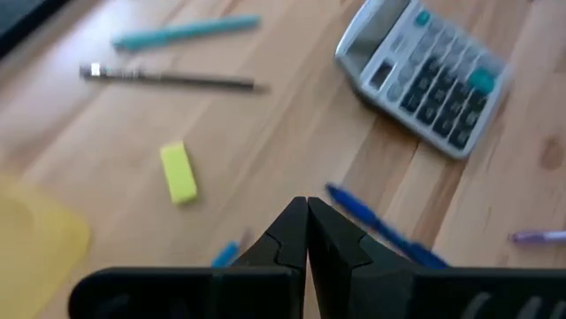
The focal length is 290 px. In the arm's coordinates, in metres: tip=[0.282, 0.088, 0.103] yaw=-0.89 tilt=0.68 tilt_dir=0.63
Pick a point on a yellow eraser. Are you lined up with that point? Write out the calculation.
Yellow eraser: pixel (179, 173)
Going straight down, the gripper lands at: (292, 236)
Offset right in the picture ≈ -0.093 m
Offset up in the picture ≈ 0.049 m
Picture right, in the arm's axes = (cos(yaw), sin(yaw)) = (cos(-0.89), sin(-0.89)) = (0.629, -0.777)
Picture up, in the arm's axes = (-sin(yaw), cos(yaw)) = (0.777, 0.629)
Move = offset right · picture right + offset up · picture up = -0.093 · (0.629, -0.777) + 0.049 · (0.777, 0.629) = (-0.020, 0.103) m
Target = tip + move = (0.282, 0.088) + (-0.020, 0.103) = (0.262, 0.191) m
Length of the move = √((-0.020)² + 0.103²) = 0.105 m
Lined up (within 0.02 m)? 0.105 ≥ 0.02, so no
